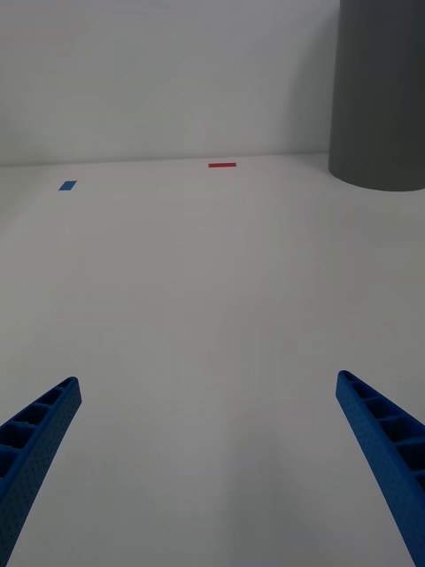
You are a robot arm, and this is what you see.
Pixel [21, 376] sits 24 cm from the camera.
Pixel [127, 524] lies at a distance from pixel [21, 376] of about 13 cm.
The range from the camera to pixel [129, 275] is 34 cm.
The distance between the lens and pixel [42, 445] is 10 cm.
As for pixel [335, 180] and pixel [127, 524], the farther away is pixel [335, 180].
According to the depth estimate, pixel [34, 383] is 24 cm from the camera.
